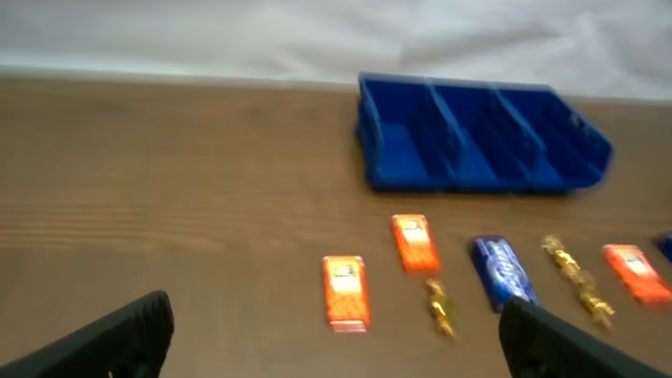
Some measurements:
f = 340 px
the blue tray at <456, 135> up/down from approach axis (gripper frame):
Down: 4.6 centimeters
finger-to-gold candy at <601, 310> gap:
37.2 centimeters
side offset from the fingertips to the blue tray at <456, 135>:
Right: 12.7 centimeters
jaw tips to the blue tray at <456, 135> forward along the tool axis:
31.7 centimeters
